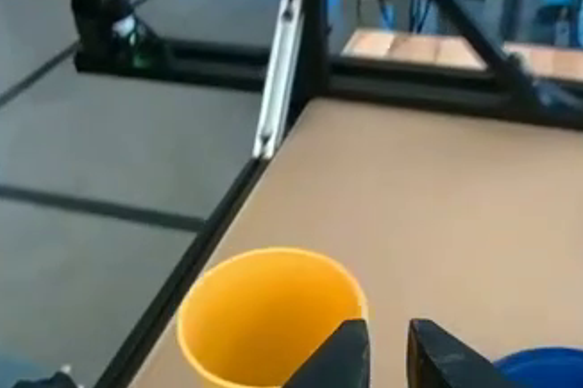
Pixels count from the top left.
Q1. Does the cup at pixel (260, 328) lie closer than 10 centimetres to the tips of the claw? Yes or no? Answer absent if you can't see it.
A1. no

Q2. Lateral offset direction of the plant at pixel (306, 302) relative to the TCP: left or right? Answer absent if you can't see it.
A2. absent

